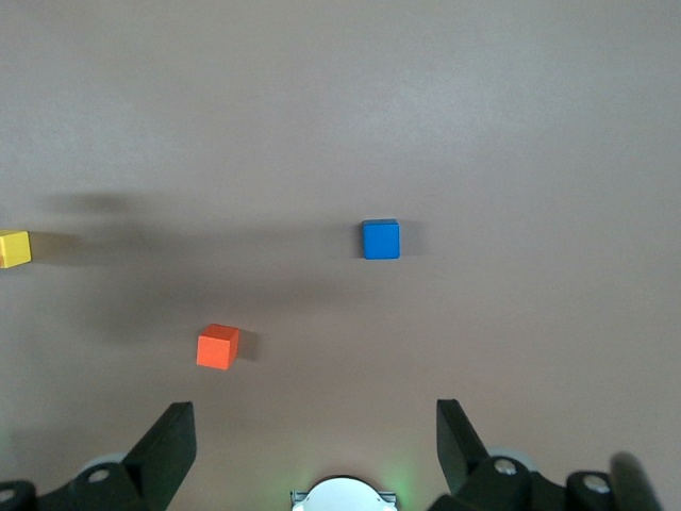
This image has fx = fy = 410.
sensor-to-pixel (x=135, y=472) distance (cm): 11.2
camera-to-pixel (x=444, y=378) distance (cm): 66.6
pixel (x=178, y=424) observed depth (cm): 13.3
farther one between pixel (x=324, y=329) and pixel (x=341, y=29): pixel (x=324, y=329)
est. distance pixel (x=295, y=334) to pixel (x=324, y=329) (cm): 4.8
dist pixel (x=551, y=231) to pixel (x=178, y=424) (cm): 59.9
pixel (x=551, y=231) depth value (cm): 60.2
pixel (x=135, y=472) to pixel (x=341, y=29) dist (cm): 58.2
